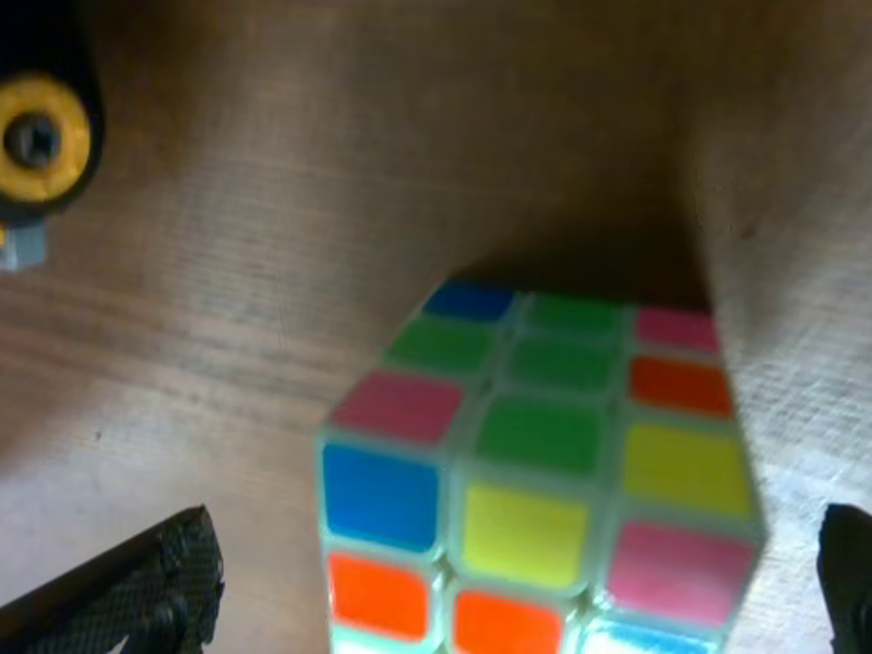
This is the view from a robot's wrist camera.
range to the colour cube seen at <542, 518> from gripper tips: 0.027 meters.
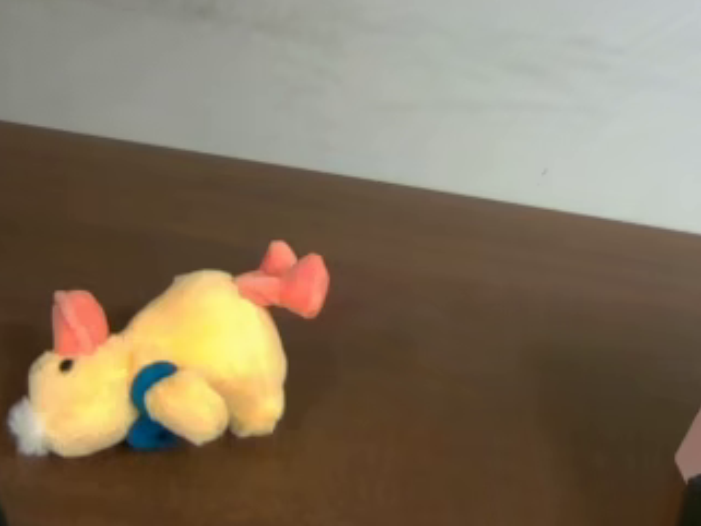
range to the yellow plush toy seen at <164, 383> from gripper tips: 0.219 meters.
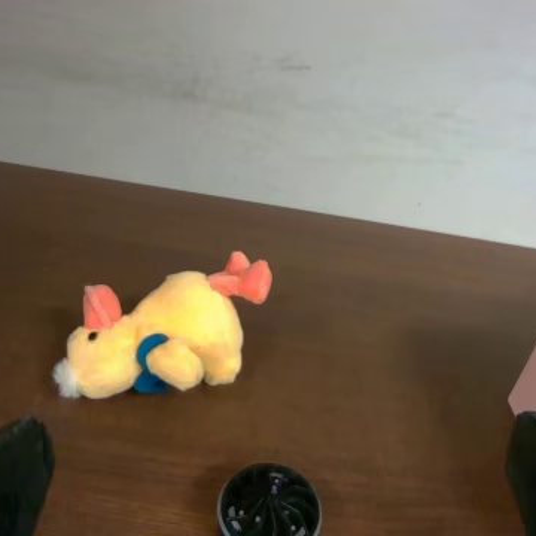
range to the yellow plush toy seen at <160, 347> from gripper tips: 0.219 meters.
